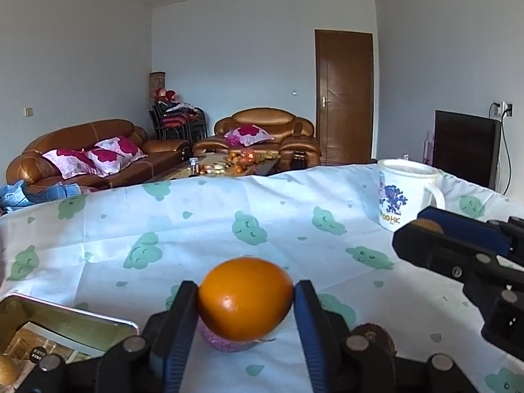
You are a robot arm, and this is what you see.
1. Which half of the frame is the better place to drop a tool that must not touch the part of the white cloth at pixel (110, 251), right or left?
Right
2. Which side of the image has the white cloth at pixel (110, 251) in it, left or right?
Left
